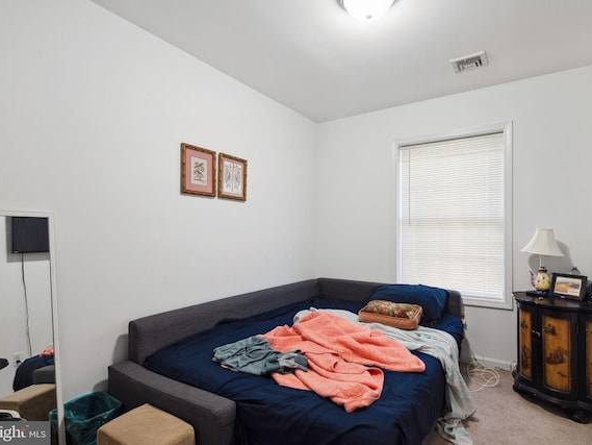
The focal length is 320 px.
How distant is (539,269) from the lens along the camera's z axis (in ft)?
8.56

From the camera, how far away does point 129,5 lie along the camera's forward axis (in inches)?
80.1

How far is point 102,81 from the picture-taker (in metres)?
2.07

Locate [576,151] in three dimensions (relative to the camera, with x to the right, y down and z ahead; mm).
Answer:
(2382, -600, 2594)

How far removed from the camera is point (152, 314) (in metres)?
2.31

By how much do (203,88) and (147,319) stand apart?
185 cm

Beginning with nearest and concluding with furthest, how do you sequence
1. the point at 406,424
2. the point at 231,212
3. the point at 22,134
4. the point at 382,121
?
the point at 406,424 < the point at 22,134 < the point at 231,212 < the point at 382,121

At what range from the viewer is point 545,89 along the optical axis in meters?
2.72

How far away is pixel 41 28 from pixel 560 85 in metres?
3.78

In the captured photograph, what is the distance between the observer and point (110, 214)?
6.92 ft

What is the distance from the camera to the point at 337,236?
3927 mm

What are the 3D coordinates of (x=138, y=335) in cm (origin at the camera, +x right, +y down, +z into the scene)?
(-99, 71, 208)

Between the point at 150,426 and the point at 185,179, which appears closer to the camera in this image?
the point at 150,426

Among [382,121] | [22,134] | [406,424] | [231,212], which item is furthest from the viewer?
[382,121]

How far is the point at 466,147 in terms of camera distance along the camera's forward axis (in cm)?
320

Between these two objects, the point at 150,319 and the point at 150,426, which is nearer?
the point at 150,426

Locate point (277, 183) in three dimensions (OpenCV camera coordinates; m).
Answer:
(-0.20, -0.42, 3.50)

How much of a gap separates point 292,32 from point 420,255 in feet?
8.23

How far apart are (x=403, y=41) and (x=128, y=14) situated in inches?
73.7

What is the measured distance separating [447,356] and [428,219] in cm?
167

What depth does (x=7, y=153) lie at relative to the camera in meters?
1.70

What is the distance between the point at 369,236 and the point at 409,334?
1.48m

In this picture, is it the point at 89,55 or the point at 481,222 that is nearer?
the point at 89,55
